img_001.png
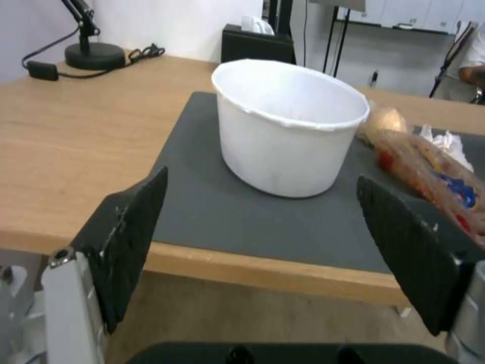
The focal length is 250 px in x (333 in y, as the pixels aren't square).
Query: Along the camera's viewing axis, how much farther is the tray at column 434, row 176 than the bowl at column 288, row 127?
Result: 0.080 m
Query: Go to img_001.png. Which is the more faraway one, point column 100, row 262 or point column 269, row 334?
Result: point column 269, row 334
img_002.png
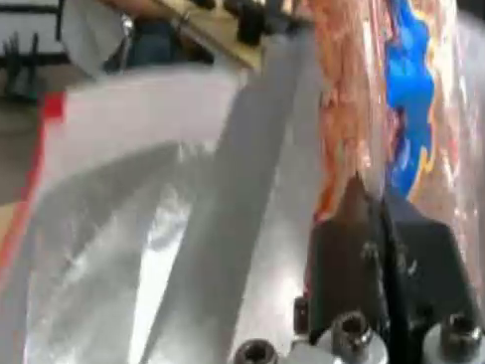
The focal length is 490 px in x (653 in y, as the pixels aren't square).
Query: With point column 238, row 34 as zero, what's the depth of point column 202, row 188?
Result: -1.147 m
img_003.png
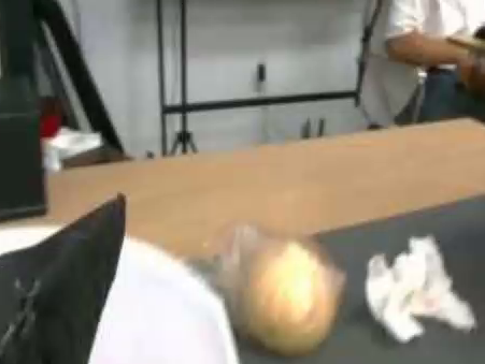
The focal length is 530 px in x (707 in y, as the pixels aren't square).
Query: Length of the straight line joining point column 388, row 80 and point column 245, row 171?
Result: 1.642 m
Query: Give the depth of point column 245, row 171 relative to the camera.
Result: 0.719 m
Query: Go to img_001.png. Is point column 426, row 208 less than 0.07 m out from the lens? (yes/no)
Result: no
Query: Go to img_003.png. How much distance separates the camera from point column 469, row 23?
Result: 2.187 m
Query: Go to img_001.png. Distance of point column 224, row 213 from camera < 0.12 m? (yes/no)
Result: no
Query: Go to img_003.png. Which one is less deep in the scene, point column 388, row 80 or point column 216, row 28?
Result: point column 388, row 80
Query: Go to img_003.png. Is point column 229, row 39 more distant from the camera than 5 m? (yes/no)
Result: no
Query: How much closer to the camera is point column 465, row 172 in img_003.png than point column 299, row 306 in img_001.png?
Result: 0.407 m
